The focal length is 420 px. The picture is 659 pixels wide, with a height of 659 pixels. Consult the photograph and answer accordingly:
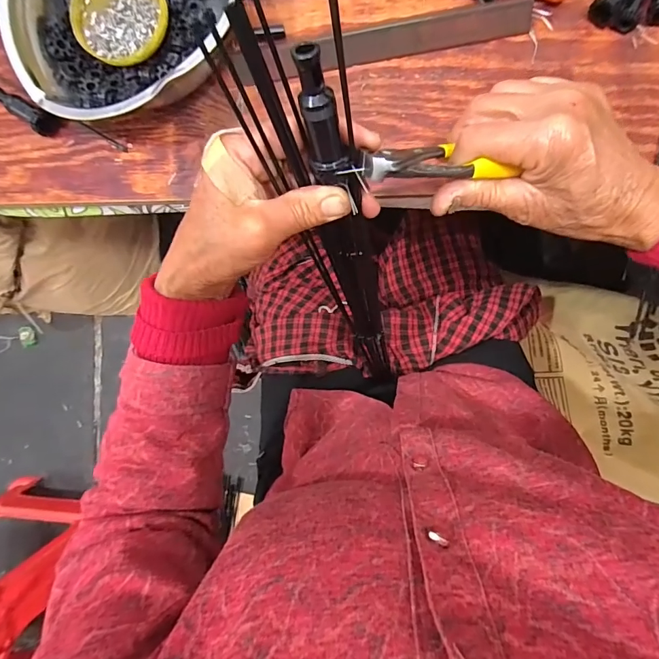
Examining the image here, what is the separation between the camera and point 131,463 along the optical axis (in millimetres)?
297

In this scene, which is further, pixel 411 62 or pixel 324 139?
pixel 411 62

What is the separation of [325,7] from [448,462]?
1.359ft

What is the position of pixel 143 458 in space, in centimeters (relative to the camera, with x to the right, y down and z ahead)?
(-12.4, 8.5, 29.4)

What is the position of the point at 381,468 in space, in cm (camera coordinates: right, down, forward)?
(4.0, 10.4, 32.1)

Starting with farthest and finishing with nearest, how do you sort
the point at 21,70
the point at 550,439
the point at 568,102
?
the point at 550,439
the point at 21,70
the point at 568,102

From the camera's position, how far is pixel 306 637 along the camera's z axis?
17.2cm

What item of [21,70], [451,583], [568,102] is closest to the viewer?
[451,583]

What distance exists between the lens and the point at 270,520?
9.72 inches

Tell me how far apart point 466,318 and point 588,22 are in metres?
0.310

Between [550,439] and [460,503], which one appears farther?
[550,439]

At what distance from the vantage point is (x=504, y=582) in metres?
0.185

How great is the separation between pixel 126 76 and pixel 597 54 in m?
0.428

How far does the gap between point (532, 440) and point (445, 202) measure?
307 mm

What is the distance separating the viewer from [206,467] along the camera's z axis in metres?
0.323

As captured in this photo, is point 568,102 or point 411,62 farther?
point 411,62

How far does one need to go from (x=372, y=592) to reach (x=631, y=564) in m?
0.108

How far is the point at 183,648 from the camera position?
0.607ft

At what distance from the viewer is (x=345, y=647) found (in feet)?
0.547

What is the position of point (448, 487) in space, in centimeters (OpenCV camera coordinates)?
(7.0, 9.1, 24.7)

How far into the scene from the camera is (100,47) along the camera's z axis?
0.373 m

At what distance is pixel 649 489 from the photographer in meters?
0.709

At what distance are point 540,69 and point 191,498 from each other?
45.9 cm
